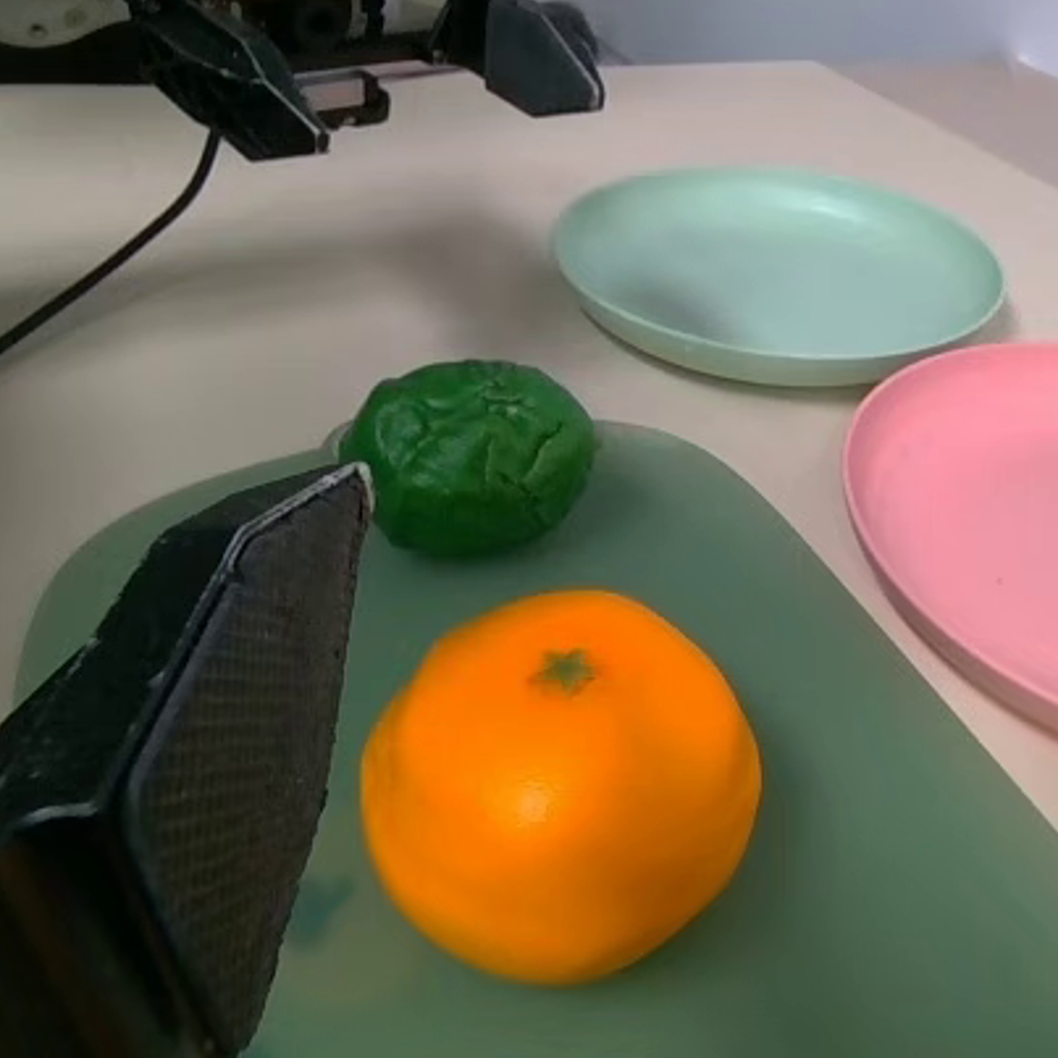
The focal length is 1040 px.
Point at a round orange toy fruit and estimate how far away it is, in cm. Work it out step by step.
Position in the image: (565, 762)
Edge pixels: (418, 928), (697, 649)
Size in pixels = sqrt((697 - 418)**2 + (928 - 649)**2) = 395 px
Physical size ~ 7.0 cm
Depth = focal length * physical size / size in pixels = 1040 * 7.0 / 395 = 18.4 cm
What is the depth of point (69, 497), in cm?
31.1
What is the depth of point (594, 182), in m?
0.561
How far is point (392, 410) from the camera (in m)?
0.272
